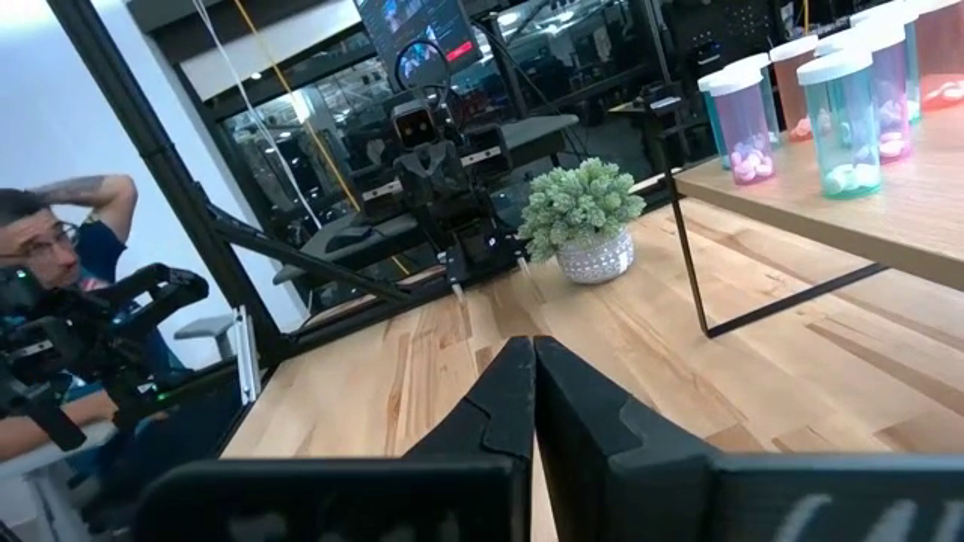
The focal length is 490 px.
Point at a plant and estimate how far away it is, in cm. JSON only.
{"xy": [580, 208], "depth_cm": 54.1}
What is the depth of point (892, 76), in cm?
23.2
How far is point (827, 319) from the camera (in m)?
0.380
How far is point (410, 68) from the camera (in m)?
1.216
